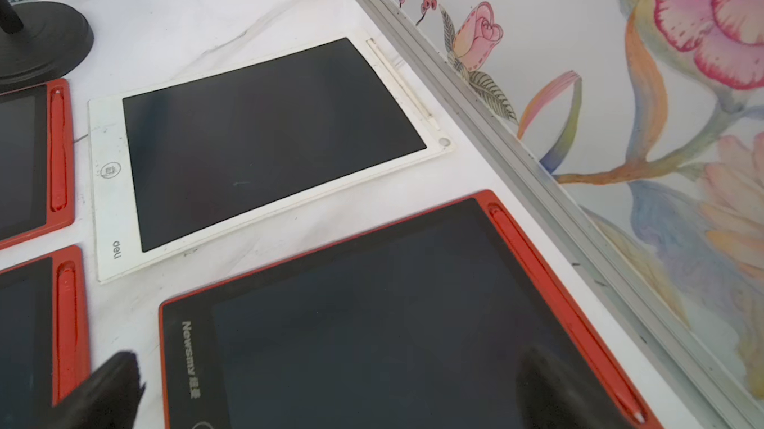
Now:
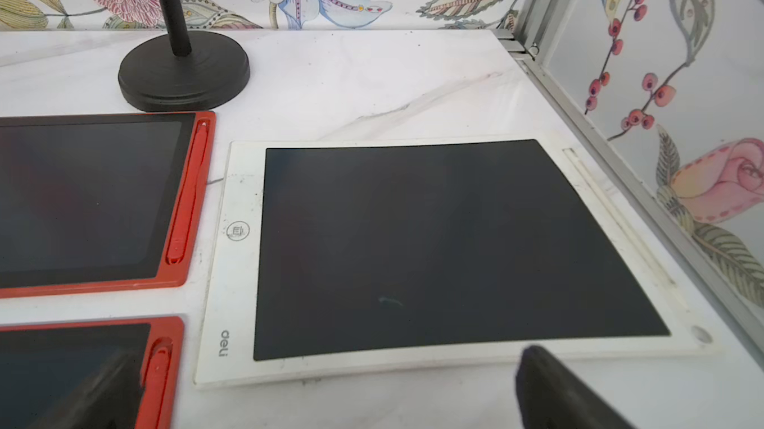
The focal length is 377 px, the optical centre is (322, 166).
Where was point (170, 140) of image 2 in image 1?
[27, 114]
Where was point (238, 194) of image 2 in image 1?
[104, 142]
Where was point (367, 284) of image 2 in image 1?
[224, 178]
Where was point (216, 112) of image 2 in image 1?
[67, 78]
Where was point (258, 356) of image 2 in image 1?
[145, 249]
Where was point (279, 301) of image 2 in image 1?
[155, 209]
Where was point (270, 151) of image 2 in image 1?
[126, 100]
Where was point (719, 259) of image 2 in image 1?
[484, 95]
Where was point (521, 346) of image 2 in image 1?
[334, 184]
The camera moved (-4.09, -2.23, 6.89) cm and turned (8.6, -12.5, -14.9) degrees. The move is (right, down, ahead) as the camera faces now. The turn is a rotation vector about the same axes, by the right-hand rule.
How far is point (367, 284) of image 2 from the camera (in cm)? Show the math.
Same point in image 1: (224, 178)
Lens distortion: small
With the camera's turn undone = (224, 178) rotated by (-8.6, 12.5, 14.9) degrees = (300, 219)
Parallax in x = 300 - 367 = -67 px
Pixels from centre = 300 - 322 = -22 px
Depth = (focal length * move right - pixels from centre * move ahead) / parallax = (377 * (-4.09) - (-22) * 6.89) / (-67) = (-1541.93 - (-151.58)) / (-67) = -1390.35 / (-67) = 20.8 cm
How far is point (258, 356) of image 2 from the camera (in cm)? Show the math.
Same point in image 1: (145, 249)
Lens distortion: small, but non-square pixels can throw off triangulation
Estimated depth: about 17.6 cm
